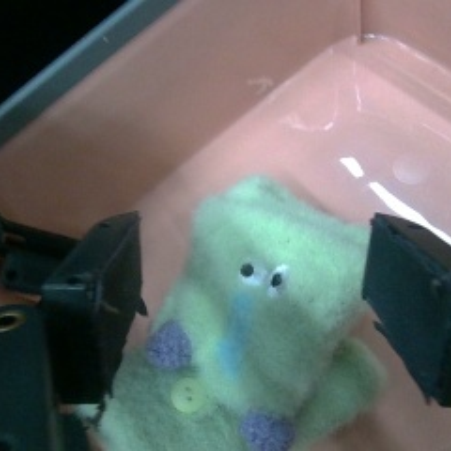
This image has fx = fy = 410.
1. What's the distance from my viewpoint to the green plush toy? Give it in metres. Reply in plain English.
It's 0.125 m away.
